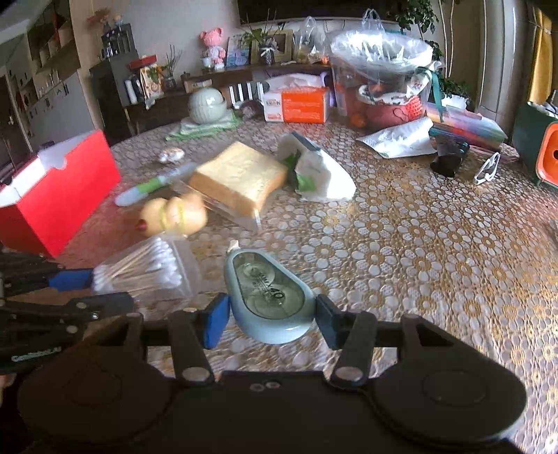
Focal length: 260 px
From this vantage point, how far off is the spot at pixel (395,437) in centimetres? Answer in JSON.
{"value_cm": 3.4}
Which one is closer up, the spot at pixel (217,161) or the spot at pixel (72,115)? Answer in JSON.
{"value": "spot at pixel (217,161)"}
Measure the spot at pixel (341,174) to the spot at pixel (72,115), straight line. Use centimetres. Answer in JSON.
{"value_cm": 369.8}
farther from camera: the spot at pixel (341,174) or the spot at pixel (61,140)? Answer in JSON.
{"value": "spot at pixel (61,140)"}
